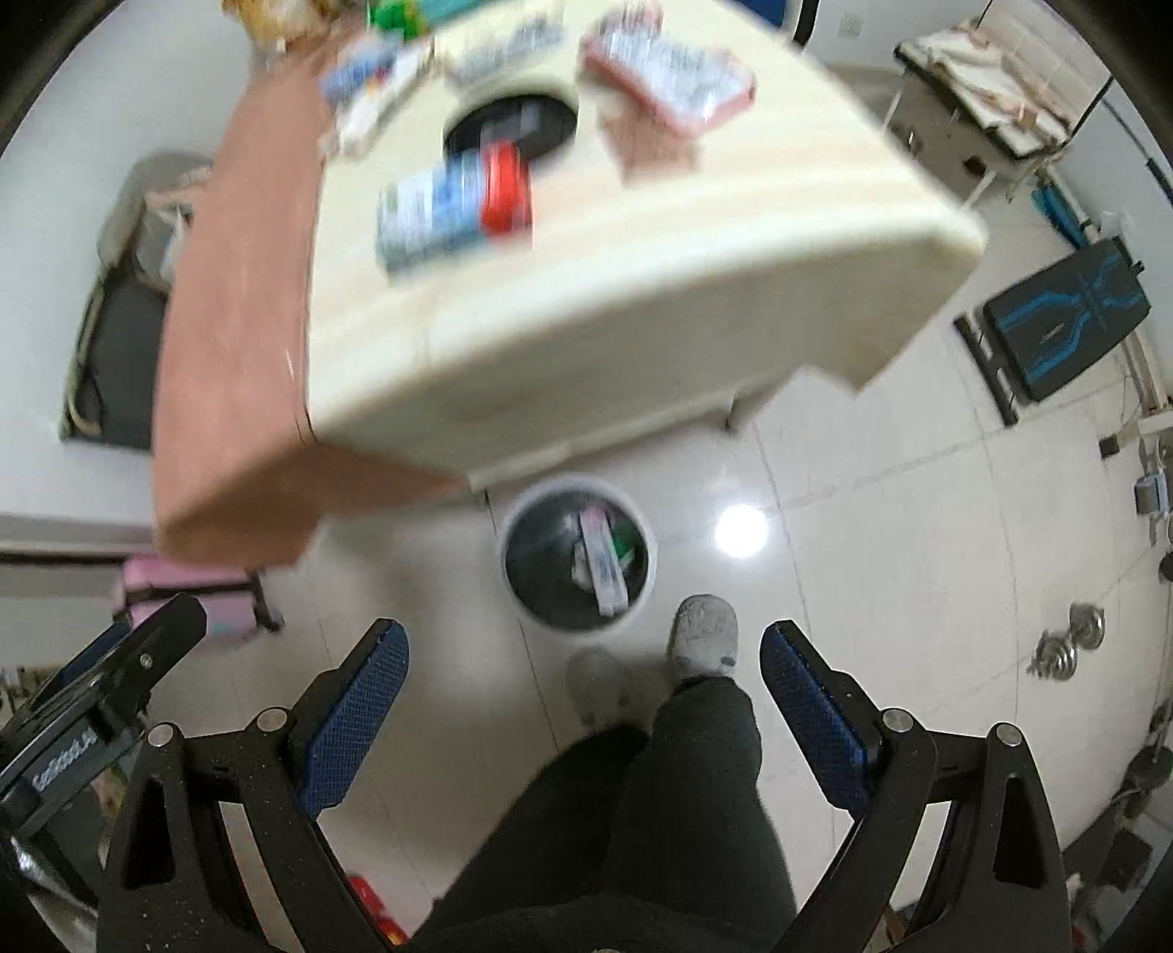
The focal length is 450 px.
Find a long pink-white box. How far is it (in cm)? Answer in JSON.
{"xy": [605, 564], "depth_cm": 69.4}
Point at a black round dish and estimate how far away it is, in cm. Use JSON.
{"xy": [514, 125], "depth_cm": 22.5}
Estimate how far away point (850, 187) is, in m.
0.18
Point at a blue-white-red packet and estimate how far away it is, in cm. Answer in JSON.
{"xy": [455, 201], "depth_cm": 20.4}
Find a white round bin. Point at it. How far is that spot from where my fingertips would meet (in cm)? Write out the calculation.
Where the fingertips would meet: at (585, 621), depth: about 12.9 cm
White round bin: at (517, 585), depth: about 69.3 cm
Forward = object depth - fingertip depth = 69.3 - 12.9 = 56.4 cm
Right of the fingertips: about -10.1 cm
Down from the fingertips: about 10.1 cm
Distance = sqrt(forward^2 + right^2 + down^2) = sqrt(56.4^2 + (-10.1)^2 + 10.1^2) = 58.2 cm
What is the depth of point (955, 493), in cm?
75.8
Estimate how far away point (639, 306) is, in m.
0.22
